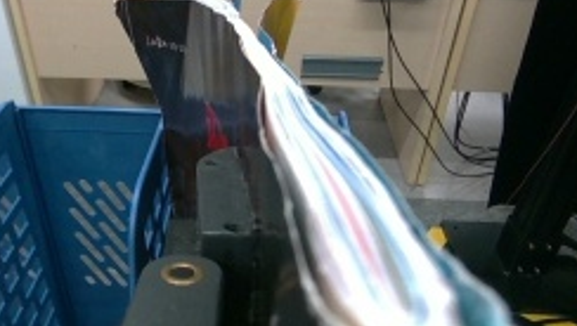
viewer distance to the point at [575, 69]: 1.126 metres
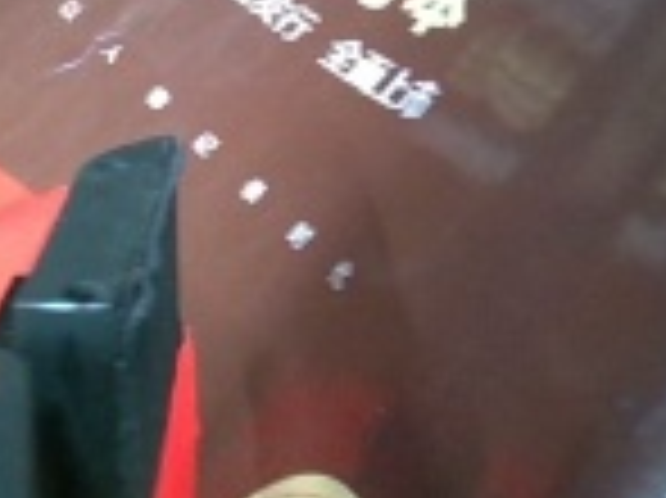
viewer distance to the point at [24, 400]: 0.065 metres
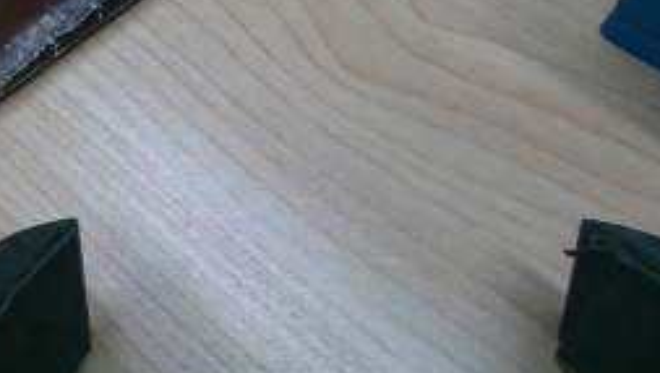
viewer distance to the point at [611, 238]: 0.081 metres
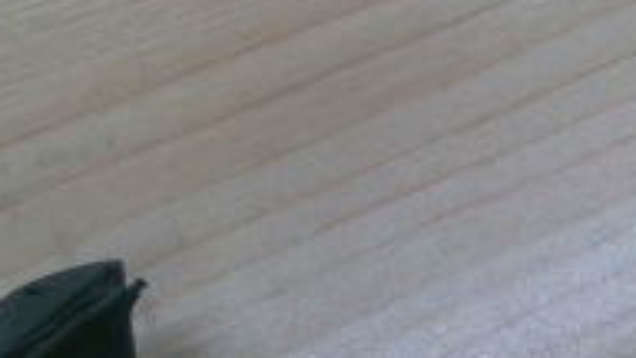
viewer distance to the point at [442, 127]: 0.118 metres
